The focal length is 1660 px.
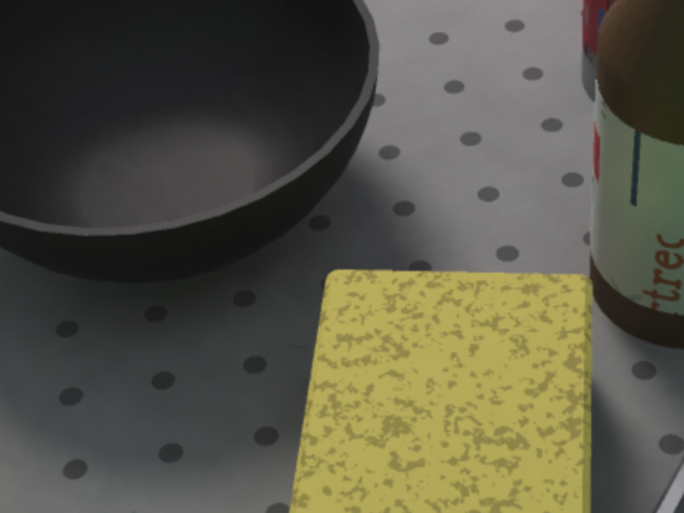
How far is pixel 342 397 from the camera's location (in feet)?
1.426

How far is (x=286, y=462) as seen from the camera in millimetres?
472

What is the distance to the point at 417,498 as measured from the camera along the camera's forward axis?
410mm

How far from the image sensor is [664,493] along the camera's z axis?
448 mm

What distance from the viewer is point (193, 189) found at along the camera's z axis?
0.549 metres

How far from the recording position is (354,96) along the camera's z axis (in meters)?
0.532

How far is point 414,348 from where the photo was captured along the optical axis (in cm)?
44.4
